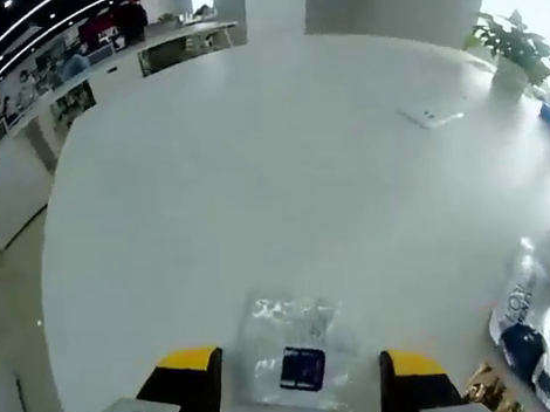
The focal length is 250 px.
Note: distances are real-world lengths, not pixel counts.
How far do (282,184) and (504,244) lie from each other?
0.660 feet

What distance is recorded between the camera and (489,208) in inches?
6.61

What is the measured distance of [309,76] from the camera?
1.233ft

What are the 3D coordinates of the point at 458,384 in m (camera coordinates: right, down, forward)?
(0.103, 0.099, 0.084)

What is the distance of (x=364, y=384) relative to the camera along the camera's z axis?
9.7 cm

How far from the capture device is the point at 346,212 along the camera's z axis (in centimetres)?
17.4

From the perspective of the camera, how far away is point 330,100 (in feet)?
1.00

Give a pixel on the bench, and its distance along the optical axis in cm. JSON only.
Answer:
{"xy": [269, 166], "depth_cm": 21.4}

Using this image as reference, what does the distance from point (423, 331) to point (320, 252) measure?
0.08 m

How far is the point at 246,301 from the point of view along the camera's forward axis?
0.14 m

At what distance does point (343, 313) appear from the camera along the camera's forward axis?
0.414ft

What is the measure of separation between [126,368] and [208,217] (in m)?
0.12

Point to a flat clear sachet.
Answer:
[294,352]

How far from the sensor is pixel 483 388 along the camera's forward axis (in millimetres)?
76

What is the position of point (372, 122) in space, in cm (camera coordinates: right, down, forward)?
(11.0, -10.1, 26.2)

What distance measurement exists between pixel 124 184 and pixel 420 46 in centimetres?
116.1

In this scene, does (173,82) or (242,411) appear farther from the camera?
(173,82)

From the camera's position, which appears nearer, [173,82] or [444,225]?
[444,225]
